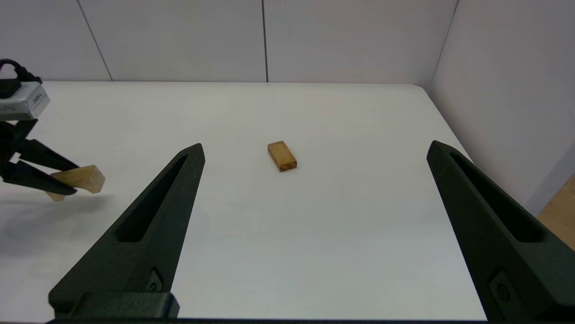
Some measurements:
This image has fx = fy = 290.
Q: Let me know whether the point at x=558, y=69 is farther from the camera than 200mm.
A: Yes.
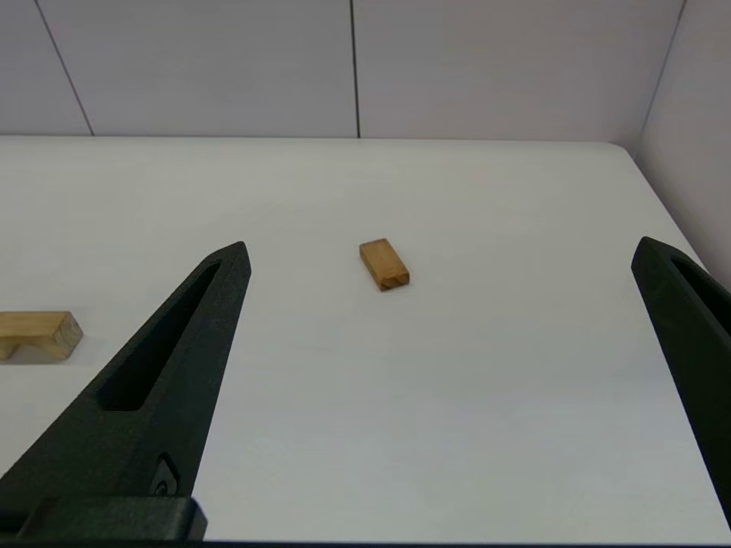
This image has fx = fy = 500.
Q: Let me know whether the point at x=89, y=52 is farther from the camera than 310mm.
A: Yes.
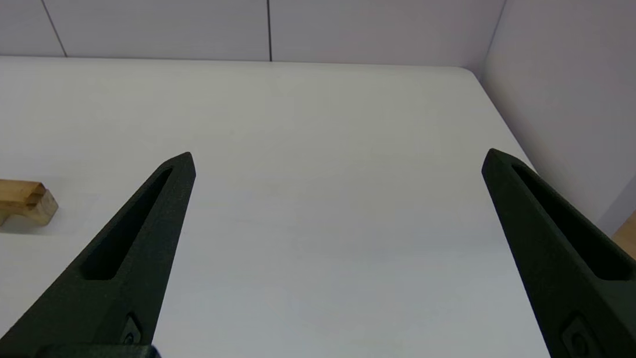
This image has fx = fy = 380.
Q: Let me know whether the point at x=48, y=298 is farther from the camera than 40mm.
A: Yes.
